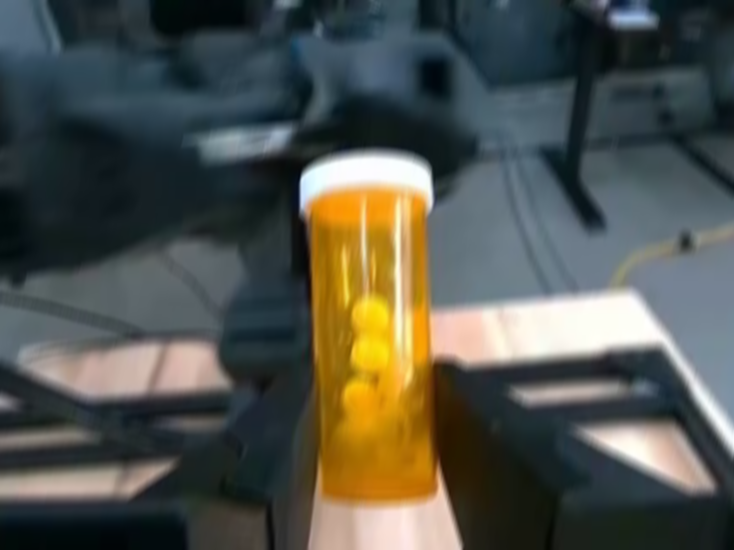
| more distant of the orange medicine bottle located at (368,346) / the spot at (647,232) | The spot at (647,232). |
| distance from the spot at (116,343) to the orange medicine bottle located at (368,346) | 66cm. |
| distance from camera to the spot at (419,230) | 11cm. |
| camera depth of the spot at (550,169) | 273cm. |
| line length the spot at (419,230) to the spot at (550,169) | 280cm. |
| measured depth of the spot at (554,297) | 198cm. |
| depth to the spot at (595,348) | 60cm. |
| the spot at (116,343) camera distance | 67cm. |
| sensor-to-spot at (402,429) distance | 10cm. |
